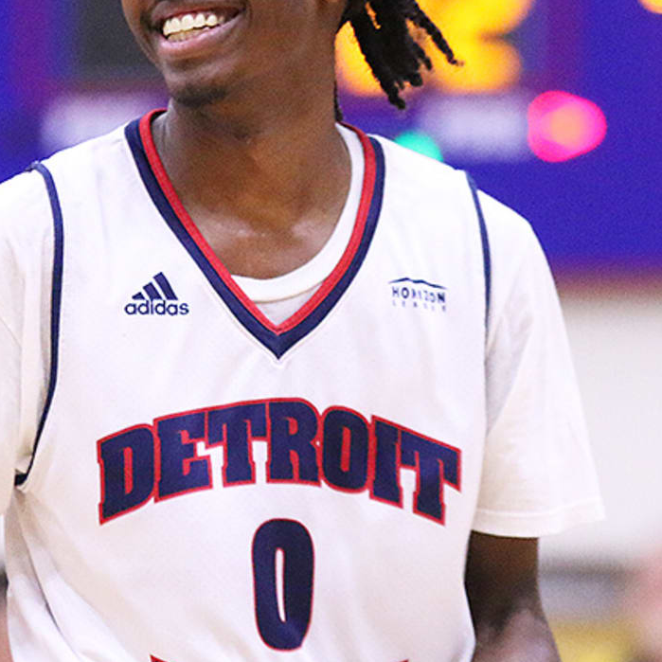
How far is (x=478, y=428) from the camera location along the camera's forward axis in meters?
5.85

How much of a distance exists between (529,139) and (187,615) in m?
7.91

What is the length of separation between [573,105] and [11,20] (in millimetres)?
1760

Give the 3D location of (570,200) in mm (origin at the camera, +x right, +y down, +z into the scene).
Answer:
(708, -386, 13332)

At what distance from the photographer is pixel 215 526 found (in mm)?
5474

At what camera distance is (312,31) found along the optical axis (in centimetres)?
582

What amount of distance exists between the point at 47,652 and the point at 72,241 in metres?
0.50

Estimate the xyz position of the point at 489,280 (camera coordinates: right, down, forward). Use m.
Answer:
(0.21, -0.07, 5.97)

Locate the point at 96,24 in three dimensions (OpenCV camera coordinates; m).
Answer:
(-0.71, -0.93, 13.70)

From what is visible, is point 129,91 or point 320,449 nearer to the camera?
point 320,449

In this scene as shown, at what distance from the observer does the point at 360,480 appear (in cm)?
562

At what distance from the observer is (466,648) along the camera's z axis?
590cm

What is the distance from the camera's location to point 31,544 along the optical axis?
5.64m

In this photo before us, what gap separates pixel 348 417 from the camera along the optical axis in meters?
5.64

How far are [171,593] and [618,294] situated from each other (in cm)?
844

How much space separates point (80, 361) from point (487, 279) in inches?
27.8

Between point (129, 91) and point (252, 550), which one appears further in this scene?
point (129, 91)

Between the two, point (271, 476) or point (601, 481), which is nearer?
point (271, 476)

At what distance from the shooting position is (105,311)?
5.53 metres

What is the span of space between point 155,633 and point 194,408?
0.28m

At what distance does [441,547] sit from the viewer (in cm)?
573
